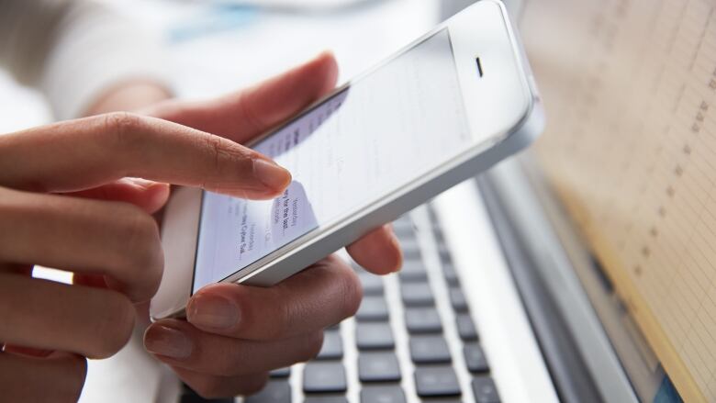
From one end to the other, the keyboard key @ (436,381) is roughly 1.3 cm.
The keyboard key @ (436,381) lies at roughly 28.2 cm from the camera.
